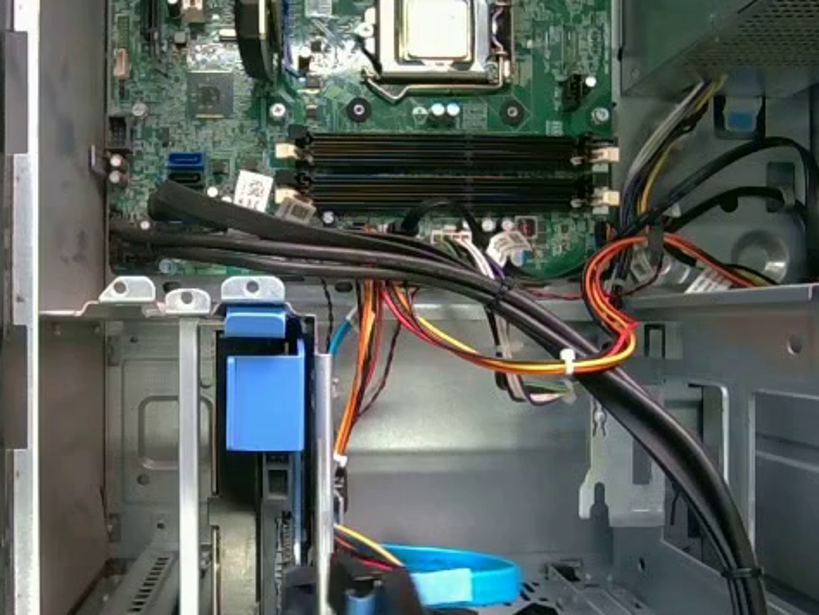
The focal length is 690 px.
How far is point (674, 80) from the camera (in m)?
0.322
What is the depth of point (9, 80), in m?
0.174
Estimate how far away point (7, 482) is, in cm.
17.3
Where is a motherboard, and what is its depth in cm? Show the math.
Location: (353, 66)
Edges: (107, 89), (610, 89)
Size in the image = 610 - 107 = 503 px
Physical size: about 24.5 cm
Depth = focal length * physical size / size in the image = 690 * 24.5 / 503 = 33.6 cm
